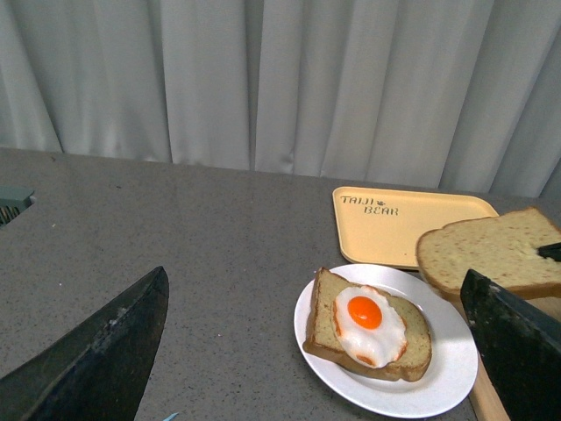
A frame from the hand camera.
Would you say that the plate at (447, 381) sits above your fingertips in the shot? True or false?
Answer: False.
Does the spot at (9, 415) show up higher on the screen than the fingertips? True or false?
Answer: False.
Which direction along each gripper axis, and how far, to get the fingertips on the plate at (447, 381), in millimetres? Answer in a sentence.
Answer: In the gripper frame, the offset from the fingertips to the plate at (447, 381) is 160 mm to the right, 255 mm down and 141 mm forward.
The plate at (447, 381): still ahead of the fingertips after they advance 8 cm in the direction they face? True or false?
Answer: True.
